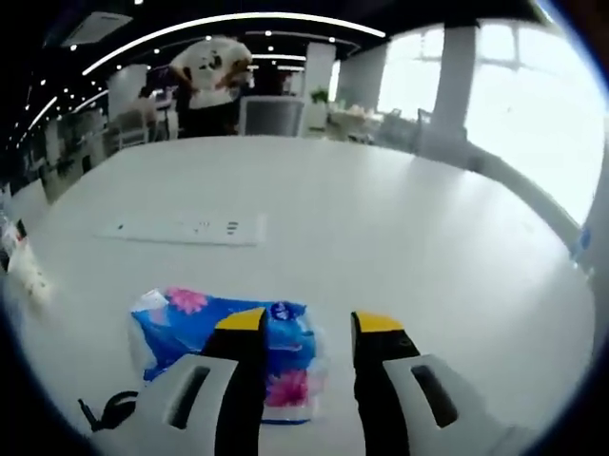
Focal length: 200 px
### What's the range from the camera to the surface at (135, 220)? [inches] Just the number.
9.1

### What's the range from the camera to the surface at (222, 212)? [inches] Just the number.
10.8

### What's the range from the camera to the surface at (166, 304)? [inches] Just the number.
4.4

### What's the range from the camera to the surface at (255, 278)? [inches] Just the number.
7.5

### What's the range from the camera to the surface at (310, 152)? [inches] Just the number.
22.2

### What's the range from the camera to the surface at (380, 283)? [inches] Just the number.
7.9

